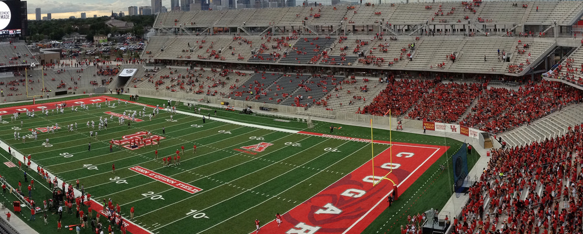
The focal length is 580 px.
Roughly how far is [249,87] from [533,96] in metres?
25.8

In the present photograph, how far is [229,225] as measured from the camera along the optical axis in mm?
22107

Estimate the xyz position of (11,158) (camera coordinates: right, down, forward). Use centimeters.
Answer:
(-1585, 231, 3297)

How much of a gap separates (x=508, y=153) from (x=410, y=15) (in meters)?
32.7

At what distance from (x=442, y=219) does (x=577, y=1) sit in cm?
3431

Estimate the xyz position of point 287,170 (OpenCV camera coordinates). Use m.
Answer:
(-0.20, 2.68, 29.82)

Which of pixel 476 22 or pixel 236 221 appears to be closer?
pixel 236 221

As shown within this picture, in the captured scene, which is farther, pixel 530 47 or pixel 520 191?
pixel 530 47

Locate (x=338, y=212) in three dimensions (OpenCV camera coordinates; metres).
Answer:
(1.86, 3.78, 23.41)

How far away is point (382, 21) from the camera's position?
59.6m

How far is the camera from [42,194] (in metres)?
26.1

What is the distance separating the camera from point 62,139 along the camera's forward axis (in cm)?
3804

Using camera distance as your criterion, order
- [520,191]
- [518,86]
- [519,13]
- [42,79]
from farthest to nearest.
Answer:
[42,79]
[519,13]
[518,86]
[520,191]

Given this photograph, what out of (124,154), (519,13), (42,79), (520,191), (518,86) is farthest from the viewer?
(42,79)

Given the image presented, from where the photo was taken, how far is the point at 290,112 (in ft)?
154

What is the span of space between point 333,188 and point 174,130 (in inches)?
686

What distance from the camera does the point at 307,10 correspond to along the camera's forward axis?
222 feet

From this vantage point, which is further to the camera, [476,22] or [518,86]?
[476,22]

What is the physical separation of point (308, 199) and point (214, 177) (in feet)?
18.4

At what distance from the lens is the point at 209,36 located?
230 ft

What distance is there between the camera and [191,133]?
39.6 metres

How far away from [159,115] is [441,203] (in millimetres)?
28654

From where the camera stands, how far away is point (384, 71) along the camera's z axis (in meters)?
51.4
